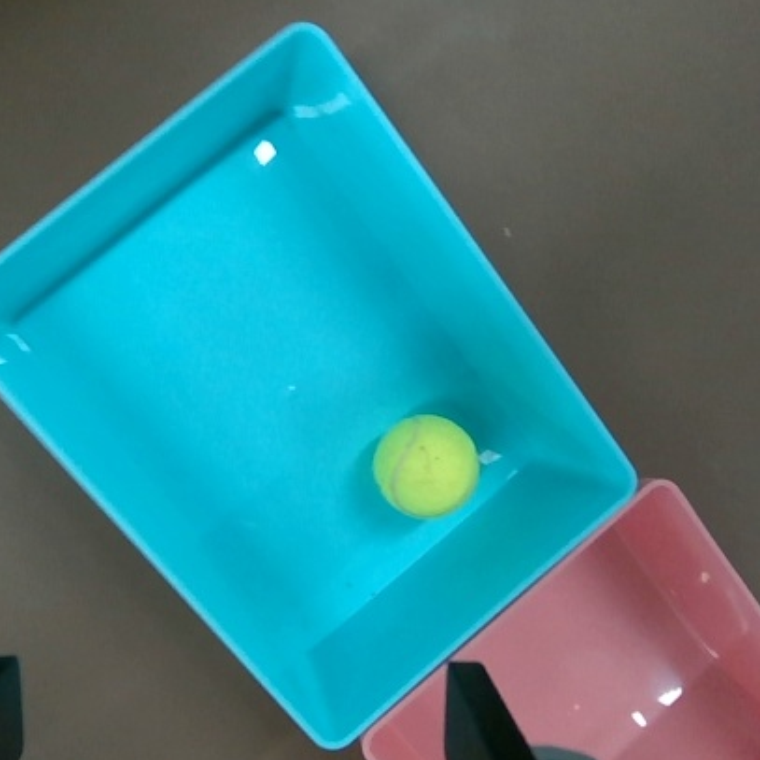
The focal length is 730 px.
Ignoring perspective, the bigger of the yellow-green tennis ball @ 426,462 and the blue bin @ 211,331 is the blue bin.
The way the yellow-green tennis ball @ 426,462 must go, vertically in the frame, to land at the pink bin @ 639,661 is down.
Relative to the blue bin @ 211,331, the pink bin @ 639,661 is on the right in the image.
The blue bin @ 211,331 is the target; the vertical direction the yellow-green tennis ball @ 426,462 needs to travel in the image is up.
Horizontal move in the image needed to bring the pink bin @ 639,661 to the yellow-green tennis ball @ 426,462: left.
